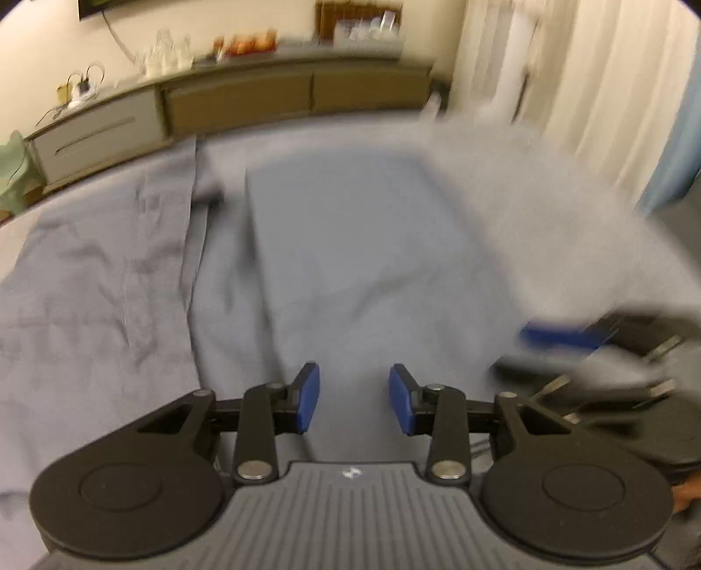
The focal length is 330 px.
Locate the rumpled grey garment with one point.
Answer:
(101, 281)

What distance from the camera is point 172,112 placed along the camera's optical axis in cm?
94.1

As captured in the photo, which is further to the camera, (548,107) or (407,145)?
(548,107)

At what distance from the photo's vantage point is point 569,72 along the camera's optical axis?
3.753 ft

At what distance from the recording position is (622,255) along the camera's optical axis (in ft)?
1.056

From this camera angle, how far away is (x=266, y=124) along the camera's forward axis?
1.157 metres

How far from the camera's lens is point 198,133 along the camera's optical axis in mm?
1056

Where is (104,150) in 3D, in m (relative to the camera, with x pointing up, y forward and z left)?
(0.584, 0.906, 0.993)

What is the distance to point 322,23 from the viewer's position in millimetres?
1127

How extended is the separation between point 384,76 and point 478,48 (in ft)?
1.978

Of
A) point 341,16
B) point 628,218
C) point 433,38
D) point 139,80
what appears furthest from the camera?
point 433,38

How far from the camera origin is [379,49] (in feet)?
3.481

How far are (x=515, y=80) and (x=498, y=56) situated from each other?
183 millimetres

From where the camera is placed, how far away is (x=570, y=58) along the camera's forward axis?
1082 mm

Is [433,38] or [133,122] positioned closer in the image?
[133,122]

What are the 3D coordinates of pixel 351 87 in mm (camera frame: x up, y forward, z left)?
(875, 1160, 16)

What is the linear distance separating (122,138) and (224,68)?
480mm

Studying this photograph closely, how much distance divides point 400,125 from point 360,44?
0.936m
